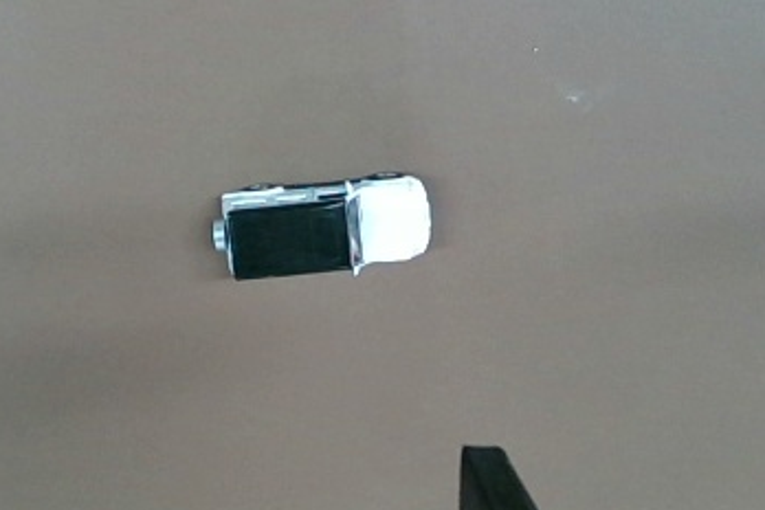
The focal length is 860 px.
(1) Are the gripper fingertips closer than 20 centimeters to the white jeep toy at (322, 229)? Reply YES or NO.
Solution: NO.
